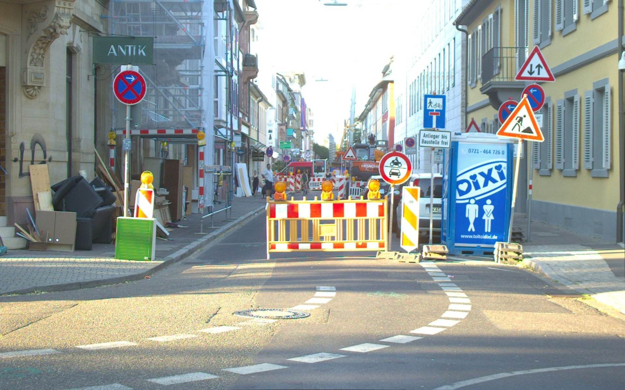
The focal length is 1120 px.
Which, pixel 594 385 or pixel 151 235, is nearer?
pixel 594 385

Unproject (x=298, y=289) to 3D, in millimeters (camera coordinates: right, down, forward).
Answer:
(-162, 1294, 14738)

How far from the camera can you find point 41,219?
20.2 meters

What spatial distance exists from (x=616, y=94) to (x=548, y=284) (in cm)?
945

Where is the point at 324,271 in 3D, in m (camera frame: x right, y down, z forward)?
(0.22, 1.26, 17.56)

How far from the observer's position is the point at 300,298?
13.6 m

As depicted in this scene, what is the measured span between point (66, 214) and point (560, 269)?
346 inches

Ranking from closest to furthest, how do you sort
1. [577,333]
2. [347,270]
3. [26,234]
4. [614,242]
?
[577,333] < [347,270] < [26,234] < [614,242]

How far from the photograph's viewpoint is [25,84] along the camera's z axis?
20139 millimetres

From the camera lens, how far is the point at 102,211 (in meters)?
20.6

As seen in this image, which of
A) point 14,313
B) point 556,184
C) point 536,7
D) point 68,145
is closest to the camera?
point 14,313

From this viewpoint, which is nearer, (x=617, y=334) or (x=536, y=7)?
(x=617, y=334)

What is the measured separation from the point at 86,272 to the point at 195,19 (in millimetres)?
13273

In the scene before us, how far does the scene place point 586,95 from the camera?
26877mm

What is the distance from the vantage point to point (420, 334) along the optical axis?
10759mm

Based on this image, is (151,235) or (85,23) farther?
(85,23)

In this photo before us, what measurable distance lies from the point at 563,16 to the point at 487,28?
49.3 ft

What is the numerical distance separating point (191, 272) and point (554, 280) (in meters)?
5.75

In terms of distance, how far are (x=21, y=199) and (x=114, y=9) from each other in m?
7.60

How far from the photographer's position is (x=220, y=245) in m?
25.0

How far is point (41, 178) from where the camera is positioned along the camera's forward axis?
2027 cm

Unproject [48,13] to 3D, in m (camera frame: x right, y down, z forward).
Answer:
(-4.67, -3.15, 19.85)

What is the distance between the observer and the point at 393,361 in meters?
9.10
